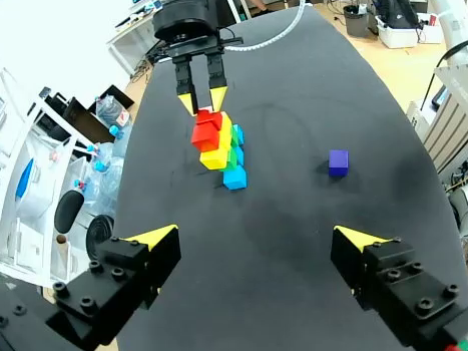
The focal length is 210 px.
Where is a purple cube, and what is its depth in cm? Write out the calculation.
Pixel: (340, 161)
Endpoints: (338, 149), (338, 178)
Apparent size = 178 − 149 = 29 px
Real size ≈ 4.5 cm
Depth = focal length × real size / apparent size = 210 × 4.5 / 29 = 32.6 cm
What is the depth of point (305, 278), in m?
0.258
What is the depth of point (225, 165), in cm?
34.0
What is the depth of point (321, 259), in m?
0.266
